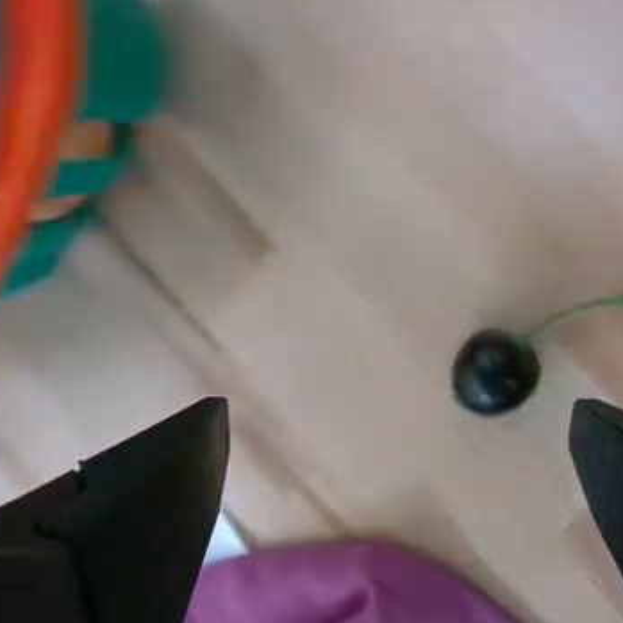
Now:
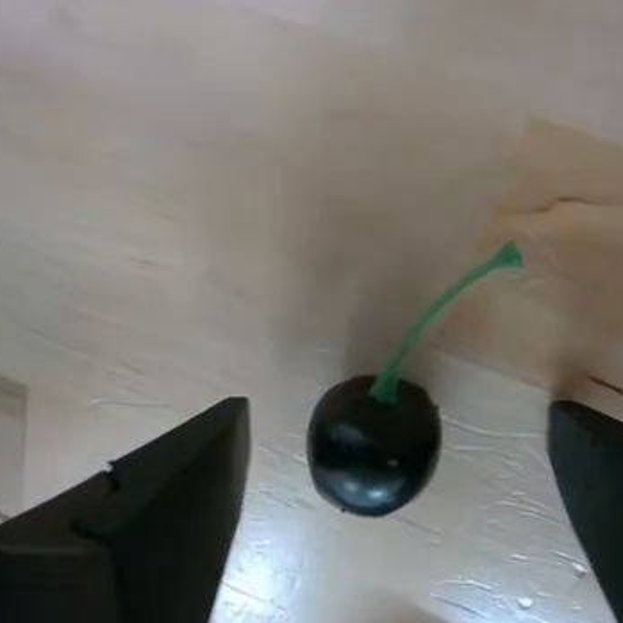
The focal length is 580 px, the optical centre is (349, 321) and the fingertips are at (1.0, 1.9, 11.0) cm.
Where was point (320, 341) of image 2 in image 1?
[494, 302]
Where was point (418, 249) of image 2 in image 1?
[581, 274]
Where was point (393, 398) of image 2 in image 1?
[523, 349]
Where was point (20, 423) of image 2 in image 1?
[252, 264]
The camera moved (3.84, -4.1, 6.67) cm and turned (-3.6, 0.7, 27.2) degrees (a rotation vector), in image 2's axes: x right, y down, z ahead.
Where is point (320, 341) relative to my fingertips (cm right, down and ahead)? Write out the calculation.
Same point in image 1: (494, 302)
Lens distortion: small
With the camera's turn undone = (494, 302) rotated by (3.6, -0.7, -27.2) degrees = (454, 204)
Parallax in y = 204 - 341 = -137 px
Pixels from centre = 204 - 321 = -117 px
Depth = (focal length * move down - pixels from centre * move ahead) / parallax = (580 * (-4.1) - (-117) * 6.67) / (-137) = (-2378 - (-780.39)) / (-137) = -1597.61 / (-137) = 11.7 cm
Right of the camera = (x - centre x) * depth / focal length = (320 - 349) * 11.7 / 580 = -0.6 cm
Down from the camera = (y - centre y) * depth / focal length = (341 - 321) * 11.7 / 580 = 0.4 cm
Offset = (right, down, depth) - fingertips = (-0.6, 0.4, 11.7) - (1.0, 1.9, 11.0) = (-1.6, -1.5, 0.7) cm
Is that point where the fingertips would close? maybe
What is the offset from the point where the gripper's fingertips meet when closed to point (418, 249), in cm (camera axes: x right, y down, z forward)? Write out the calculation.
Same point in image 1: (581, 274)
Lens distortion: small
With the camera's turn undone = (581, 274) rotated by (3.6, -0.7, -27.2) degrees = (520, 138)
Parallax in y = 138 - 249 = -111 px
Pixels from centre = 138 - 321 = -183 px
Depth = (focal length * move down - pixels from centre * move ahead) / parallax = (580 * (-4.1) - (-183) * 6.67) / (-111) = (-2378 - (-1220.61)) / (-111) = -1157.39 / (-111) = 10.4 cm
Right of the camera = (x - centre x) * depth / focal length = (418 - 349) * 10.4 / 580 = 1.2 cm
Down from the camera = (y - centre y) * depth / focal length = (249 - 321) * 10.4 / 580 = -1.3 cm
Offset = (right, down, depth) - fingertips = (1.2, -1.3, 10.4) - (1.0, 1.9, 11.0) = (0.2, -3.2, -0.6) cm
Is that point where the fingertips would close? no
